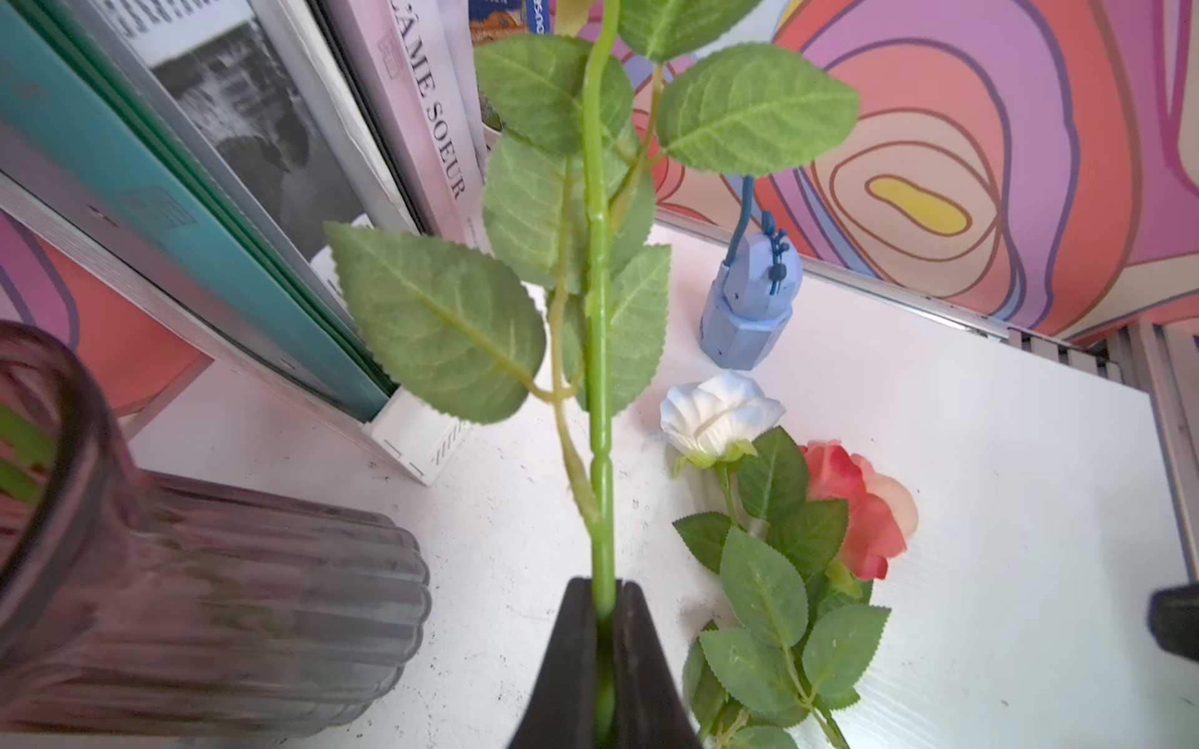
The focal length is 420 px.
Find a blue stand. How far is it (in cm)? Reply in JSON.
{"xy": [745, 310], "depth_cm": 30.8}
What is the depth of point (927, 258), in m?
0.412
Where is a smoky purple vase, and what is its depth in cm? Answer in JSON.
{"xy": [195, 615], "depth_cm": 12.4}
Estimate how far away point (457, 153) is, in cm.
23.0
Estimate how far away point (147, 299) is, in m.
0.243
